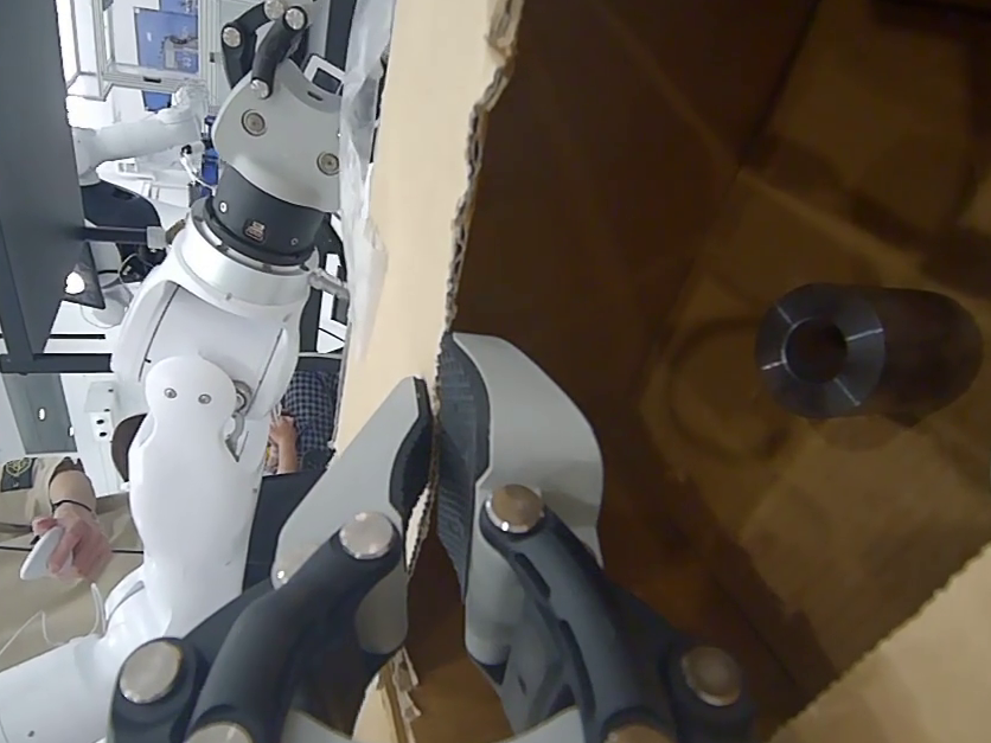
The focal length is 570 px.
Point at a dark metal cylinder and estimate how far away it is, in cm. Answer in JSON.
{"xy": [857, 346], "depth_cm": 15.1}
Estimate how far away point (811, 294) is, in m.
0.165
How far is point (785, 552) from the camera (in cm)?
21.6
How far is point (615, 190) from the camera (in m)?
0.222
